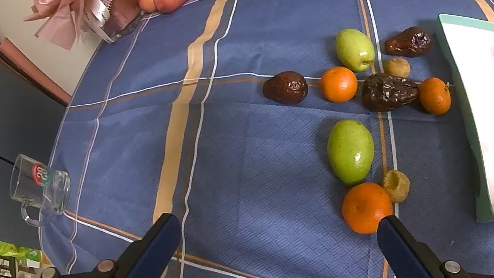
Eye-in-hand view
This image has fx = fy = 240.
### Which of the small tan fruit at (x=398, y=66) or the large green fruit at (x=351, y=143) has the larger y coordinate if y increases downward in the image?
the large green fruit

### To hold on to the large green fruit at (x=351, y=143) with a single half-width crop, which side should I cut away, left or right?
left

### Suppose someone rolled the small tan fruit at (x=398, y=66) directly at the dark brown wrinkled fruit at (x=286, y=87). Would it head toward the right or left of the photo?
left

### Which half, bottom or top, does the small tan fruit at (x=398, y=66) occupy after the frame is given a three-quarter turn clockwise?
top

